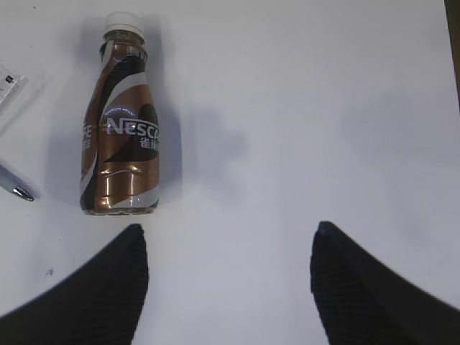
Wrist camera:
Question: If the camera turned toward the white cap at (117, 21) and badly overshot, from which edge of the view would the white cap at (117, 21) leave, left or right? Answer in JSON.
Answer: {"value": "right"}

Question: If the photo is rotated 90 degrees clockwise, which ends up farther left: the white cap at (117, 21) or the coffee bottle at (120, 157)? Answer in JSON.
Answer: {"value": "the coffee bottle"}

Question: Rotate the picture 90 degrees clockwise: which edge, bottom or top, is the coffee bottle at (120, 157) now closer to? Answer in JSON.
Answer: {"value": "top"}

